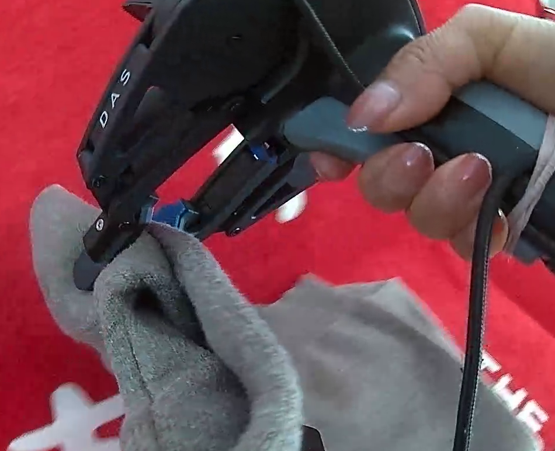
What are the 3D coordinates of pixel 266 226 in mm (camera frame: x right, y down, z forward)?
(-12, 1, 378)

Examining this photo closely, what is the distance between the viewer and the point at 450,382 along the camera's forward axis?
0.771ft

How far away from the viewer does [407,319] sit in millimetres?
291

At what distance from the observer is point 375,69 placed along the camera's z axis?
10.0 centimetres

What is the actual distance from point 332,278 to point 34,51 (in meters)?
0.389

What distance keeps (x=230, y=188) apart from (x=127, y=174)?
0.050 meters

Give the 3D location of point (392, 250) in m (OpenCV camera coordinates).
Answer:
(0.139, 0.026, 0.418)

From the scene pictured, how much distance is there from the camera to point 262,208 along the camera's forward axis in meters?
0.179

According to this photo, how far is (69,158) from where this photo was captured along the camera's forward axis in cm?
27.8

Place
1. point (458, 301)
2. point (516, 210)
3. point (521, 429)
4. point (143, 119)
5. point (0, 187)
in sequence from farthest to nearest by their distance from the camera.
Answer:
point (458, 301) > point (0, 187) > point (521, 429) > point (143, 119) > point (516, 210)

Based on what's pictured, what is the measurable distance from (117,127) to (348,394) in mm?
245

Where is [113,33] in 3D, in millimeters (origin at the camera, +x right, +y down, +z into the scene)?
(-146, -191, 278)

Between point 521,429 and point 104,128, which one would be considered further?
point 521,429

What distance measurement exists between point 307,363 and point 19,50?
1.293ft

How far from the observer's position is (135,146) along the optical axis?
0.378 feet

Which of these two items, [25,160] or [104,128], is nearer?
[104,128]

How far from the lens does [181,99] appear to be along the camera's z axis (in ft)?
0.339

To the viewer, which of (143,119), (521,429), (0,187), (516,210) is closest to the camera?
(516,210)

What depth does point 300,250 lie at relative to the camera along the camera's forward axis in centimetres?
40.0

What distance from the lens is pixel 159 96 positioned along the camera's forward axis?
107 mm

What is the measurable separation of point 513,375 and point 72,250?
0.349 metres

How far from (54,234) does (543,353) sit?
410mm

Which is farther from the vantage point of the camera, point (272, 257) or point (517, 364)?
point (272, 257)
